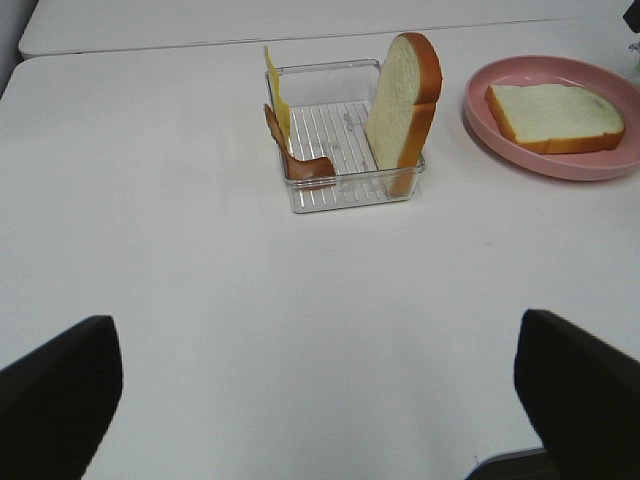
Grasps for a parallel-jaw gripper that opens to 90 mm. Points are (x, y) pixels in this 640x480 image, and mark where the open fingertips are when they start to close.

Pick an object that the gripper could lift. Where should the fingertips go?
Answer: [[333, 152], [344, 208]]

